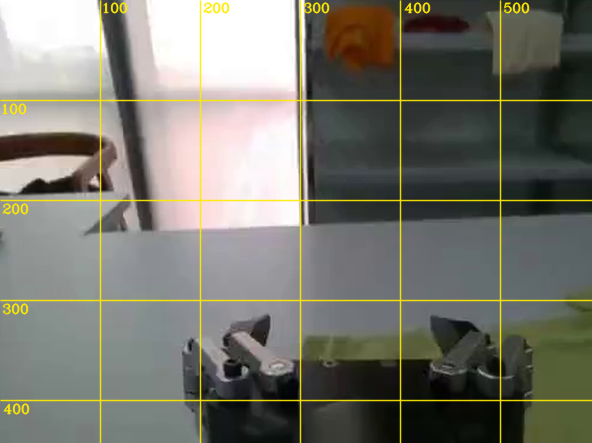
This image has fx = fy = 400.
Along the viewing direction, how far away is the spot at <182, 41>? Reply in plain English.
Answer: The z-distance from the camera to the spot at <182, 41> is 155 cm.
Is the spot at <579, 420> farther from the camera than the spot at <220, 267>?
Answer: no
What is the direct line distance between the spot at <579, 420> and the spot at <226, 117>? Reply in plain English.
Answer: The segment joining the spot at <579, 420> and the spot at <226, 117> has a length of 156 cm.
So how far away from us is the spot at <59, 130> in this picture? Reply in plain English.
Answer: The depth of the spot at <59, 130> is 171 cm.
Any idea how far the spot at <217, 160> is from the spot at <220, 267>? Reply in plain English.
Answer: The spot at <217, 160> and the spot at <220, 267> are 126 cm apart.
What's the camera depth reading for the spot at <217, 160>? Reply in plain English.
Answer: The spot at <217, 160> is at a depth of 170 cm.
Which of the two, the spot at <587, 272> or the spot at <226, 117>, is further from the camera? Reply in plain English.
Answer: Of the spot at <587, 272> and the spot at <226, 117>, the one sitting further away is the spot at <226, 117>.
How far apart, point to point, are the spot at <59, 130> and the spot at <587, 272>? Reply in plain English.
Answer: The spot at <59, 130> and the spot at <587, 272> are 187 cm apart.
